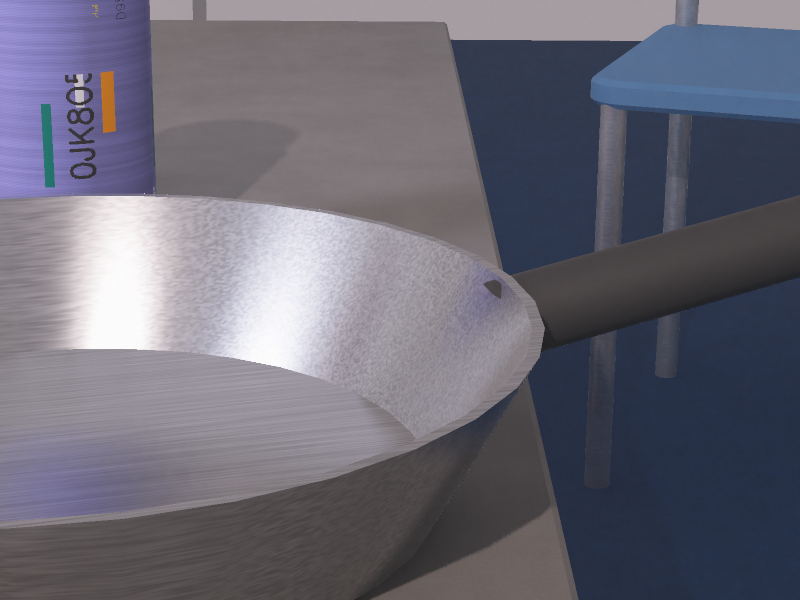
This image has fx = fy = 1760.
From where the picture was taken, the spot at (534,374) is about 2310 mm away.
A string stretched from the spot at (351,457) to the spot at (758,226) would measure 125 mm.
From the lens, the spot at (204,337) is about 524 mm away.
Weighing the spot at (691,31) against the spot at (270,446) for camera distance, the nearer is the spot at (270,446).
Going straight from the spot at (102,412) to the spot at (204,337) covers 55 mm.
